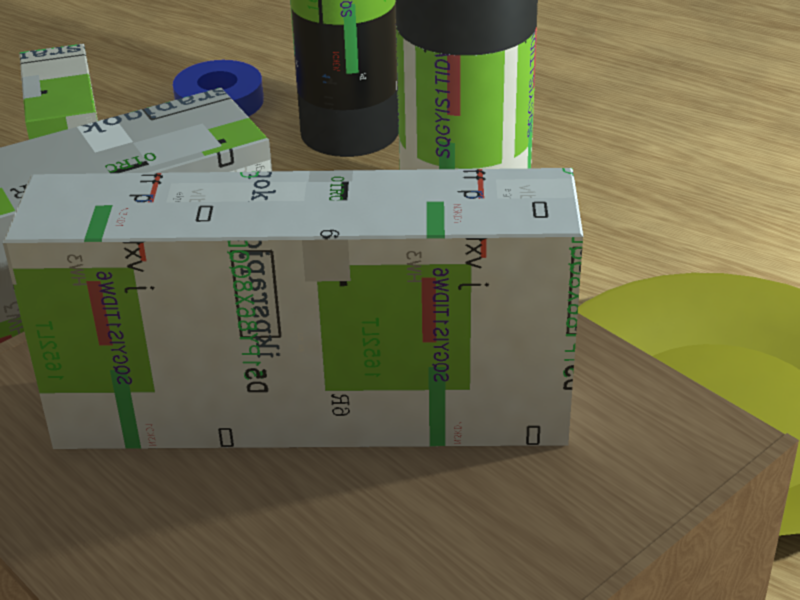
1. How much distance separates the camera from the box at (301, 307)? Answer in a sentence.
The estimated depth of the box at (301, 307) from the camera is 455 millimeters.
2. Please identify which of point (757, 574) and point (385, 124) is nearest the camera. Answer in a sentence.
Looking at point (757, 574) and point (385, 124), the camera sits closer to point (757, 574).
3. between point (56, 447) and point (661, 242) which is further from camera
Answer in a sentence.
For point (56, 447) versus point (661, 242), the deeper object is point (661, 242).
4. i need the depth for point (557, 526)
Answer in a sentence.
The depth of point (557, 526) is 462 millimeters.
5. Guess how far point (175, 114) is from the lens. Answer in a sentence.
The camera is separated from point (175, 114) by 696 millimeters.
6. Where along the depth axis is point (379, 433), counting from the camera? Answer in a sentence.
The camera is separated from point (379, 433) by 489 millimeters.
7. What's the 3D distance point (661, 242) to the box at (301, 307)? Answer in a sentence.
From point (661, 242) to the box at (301, 307) it is 526 millimeters.
8. How far is it from point (379, 433) over to point (385, 124)? Answer in a sentence.
Taking depth into account, point (379, 433) and point (385, 124) are 568 millimeters apart.
